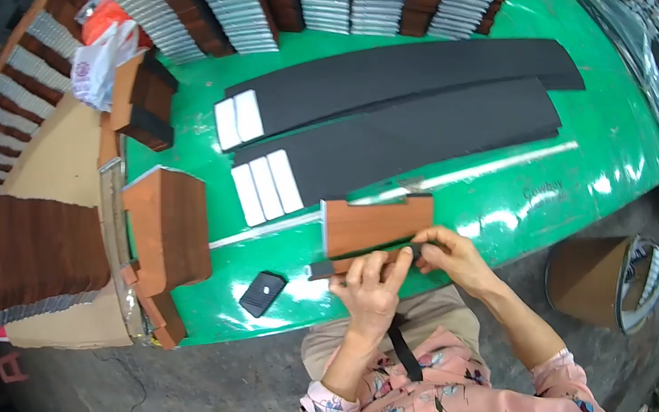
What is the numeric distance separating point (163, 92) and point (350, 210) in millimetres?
413

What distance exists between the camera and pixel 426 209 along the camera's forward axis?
14.29 inches

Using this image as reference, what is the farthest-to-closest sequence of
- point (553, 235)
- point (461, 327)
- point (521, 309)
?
point (461, 327), point (553, 235), point (521, 309)

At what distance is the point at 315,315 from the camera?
37.9 centimetres

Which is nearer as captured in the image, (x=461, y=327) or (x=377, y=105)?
(x=377, y=105)

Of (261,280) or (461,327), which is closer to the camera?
(261,280)

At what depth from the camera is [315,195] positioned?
0.381m

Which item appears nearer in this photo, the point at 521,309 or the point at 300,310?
the point at 521,309

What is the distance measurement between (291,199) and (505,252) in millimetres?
339

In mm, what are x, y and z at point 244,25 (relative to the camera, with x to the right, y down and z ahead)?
(-146, -298, 371)

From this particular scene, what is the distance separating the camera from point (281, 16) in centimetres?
39.7

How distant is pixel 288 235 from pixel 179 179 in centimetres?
17.9

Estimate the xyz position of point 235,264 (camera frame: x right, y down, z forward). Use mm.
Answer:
(-144, 88, 395)

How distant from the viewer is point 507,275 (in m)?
1.102

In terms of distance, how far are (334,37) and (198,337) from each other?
22.68 inches

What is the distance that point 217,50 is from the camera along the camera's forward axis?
430mm

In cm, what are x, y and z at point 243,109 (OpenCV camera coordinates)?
(-13.8, -15.4, 40.8)

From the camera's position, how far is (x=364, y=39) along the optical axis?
16.78 inches

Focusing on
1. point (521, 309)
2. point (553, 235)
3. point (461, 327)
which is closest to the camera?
point (521, 309)

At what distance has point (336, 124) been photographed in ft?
1.278

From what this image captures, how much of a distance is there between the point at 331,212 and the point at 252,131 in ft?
0.585

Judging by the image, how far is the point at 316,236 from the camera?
397 millimetres

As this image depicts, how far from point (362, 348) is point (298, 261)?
154mm
